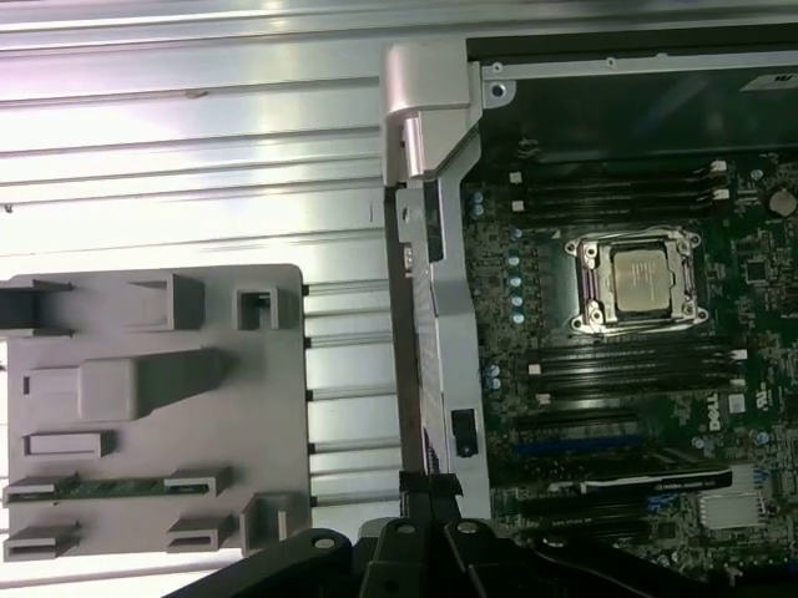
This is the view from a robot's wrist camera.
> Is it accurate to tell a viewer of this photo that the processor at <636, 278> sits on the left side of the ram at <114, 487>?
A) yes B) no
B)
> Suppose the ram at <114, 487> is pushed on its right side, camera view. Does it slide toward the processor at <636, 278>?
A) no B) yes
A)
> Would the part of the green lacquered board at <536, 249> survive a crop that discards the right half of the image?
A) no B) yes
A)
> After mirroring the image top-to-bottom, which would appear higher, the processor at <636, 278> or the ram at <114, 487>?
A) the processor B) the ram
B)
